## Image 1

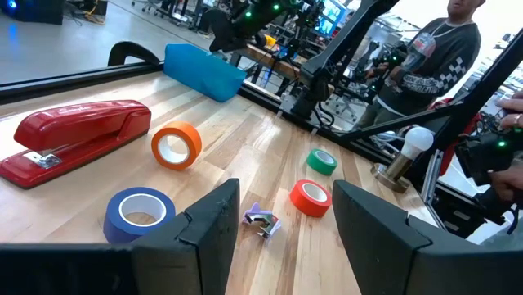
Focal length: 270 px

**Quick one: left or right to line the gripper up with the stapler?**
left

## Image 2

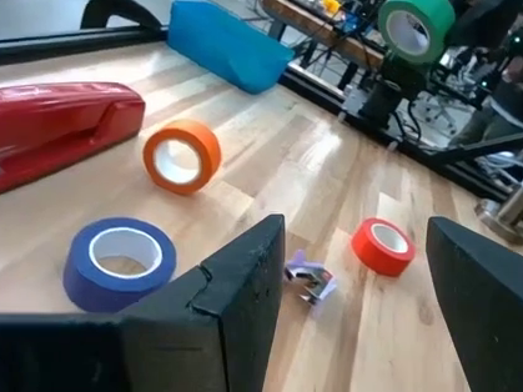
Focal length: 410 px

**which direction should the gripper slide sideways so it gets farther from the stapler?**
right

